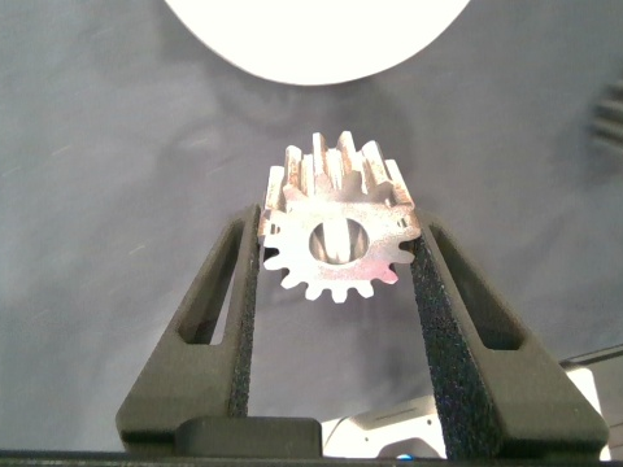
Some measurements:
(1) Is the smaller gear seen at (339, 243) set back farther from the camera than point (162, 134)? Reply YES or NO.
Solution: NO
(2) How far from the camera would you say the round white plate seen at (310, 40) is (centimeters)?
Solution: The estimated depth of the round white plate seen at (310, 40) from the camera is 17.5 centimeters.
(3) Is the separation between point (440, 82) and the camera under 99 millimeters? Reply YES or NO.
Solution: NO
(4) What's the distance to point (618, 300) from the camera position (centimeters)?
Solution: The z-distance from the camera to point (618, 300) is 29.1 centimeters.
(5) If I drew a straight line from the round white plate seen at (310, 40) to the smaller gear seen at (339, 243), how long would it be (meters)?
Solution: The direct distance between the round white plate seen at (310, 40) and the smaller gear seen at (339, 243) works out to 0.101 meters.
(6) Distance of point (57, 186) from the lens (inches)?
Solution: Point (57, 186) sits 7.4 inches from the camera.
